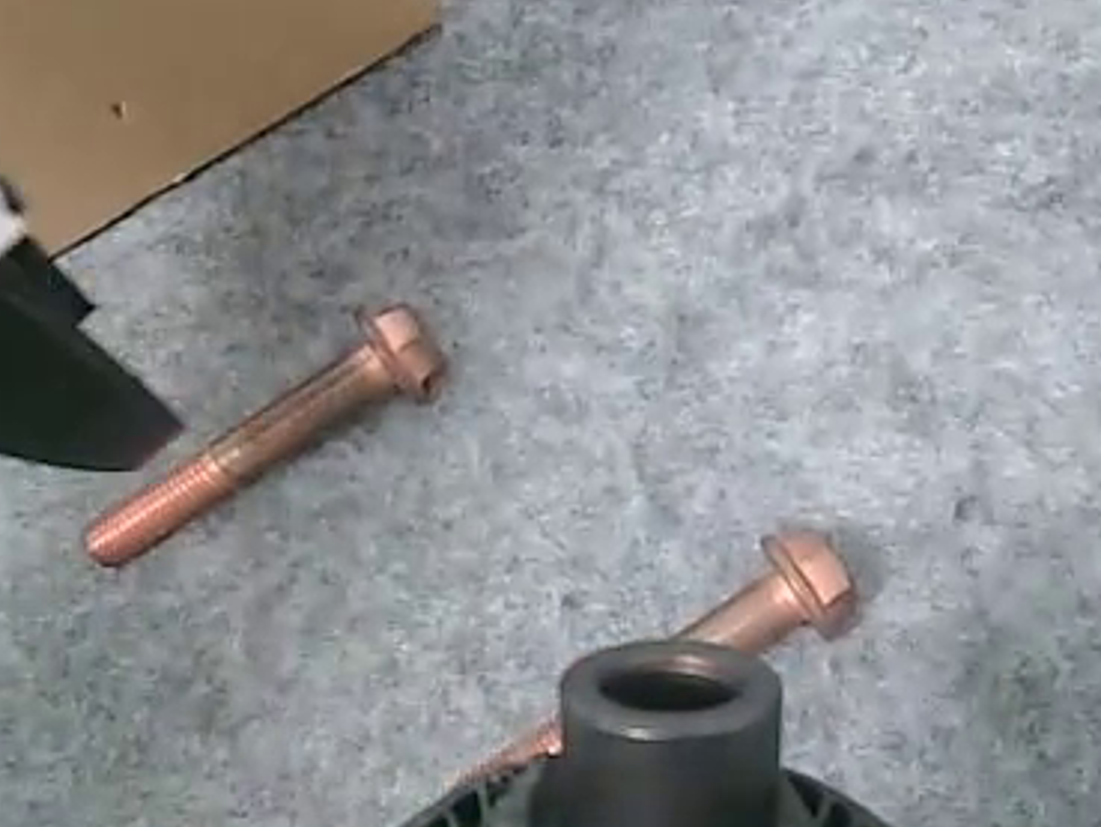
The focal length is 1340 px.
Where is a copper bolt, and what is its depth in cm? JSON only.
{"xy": [395, 362], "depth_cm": 24.6}
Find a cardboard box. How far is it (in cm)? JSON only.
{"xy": [114, 19], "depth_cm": 25.2}
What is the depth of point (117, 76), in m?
0.261
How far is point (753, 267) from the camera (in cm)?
26.1
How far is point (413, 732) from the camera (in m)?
0.235
